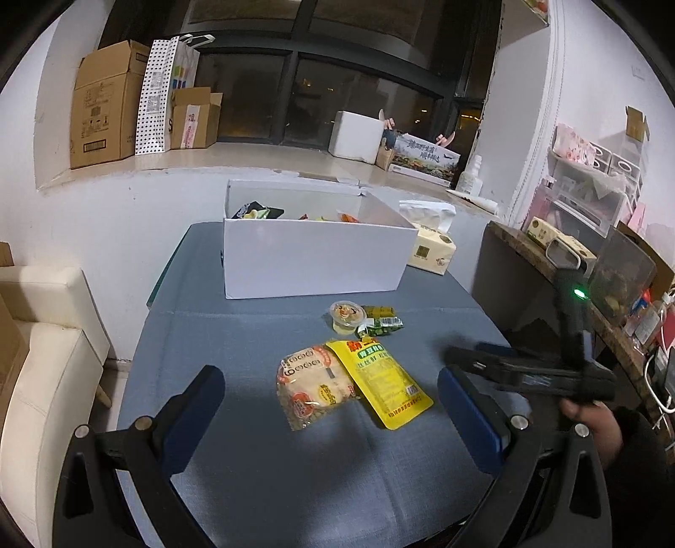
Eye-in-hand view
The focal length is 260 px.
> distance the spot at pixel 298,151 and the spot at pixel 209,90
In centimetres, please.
39.1 centimeters
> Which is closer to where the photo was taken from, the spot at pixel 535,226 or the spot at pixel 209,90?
the spot at pixel 209,90
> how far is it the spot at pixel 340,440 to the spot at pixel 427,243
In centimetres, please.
41.7 centimeters
